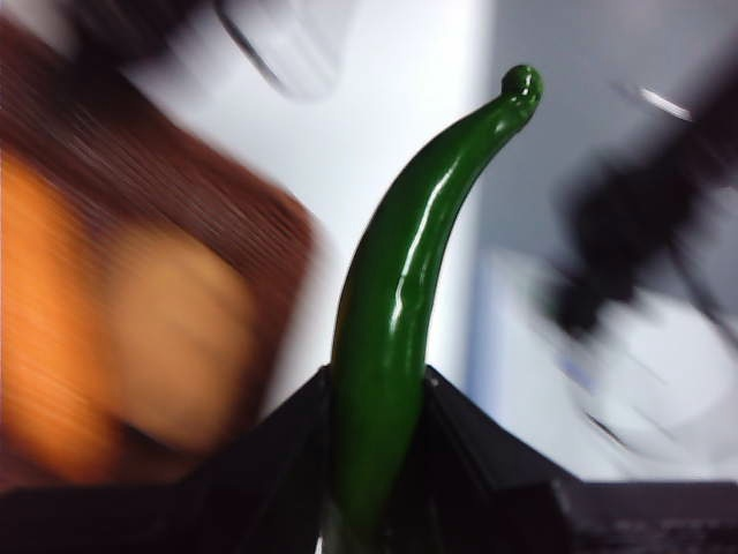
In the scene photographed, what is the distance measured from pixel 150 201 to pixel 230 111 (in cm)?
17.2

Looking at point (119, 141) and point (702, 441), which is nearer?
point (119, 141)

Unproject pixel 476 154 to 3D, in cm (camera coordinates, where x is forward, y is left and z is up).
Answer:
(12.3, -2.3, 2.9)

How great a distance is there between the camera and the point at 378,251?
112 millimetres

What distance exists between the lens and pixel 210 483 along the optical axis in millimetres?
76

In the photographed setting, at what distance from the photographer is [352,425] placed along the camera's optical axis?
105mm

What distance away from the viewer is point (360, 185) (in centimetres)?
46.4

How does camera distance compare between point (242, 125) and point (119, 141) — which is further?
point (242, 125)

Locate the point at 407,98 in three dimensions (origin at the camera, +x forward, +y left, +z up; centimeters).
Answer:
(53.1, -3.0, 18.2)

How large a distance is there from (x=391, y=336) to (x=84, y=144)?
270mm

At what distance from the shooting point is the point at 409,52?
0.564 metres

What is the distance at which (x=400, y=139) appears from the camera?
1.648 ft

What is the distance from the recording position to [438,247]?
11.4 centimetres

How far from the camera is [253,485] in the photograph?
0.255 feet

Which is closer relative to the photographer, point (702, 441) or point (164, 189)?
point (164, 189)

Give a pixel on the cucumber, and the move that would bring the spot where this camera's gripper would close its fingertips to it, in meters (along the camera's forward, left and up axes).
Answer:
[398,311], offset (-0.026, -0.004, 0.020)

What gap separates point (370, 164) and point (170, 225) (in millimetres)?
212

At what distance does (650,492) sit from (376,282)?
64 mm
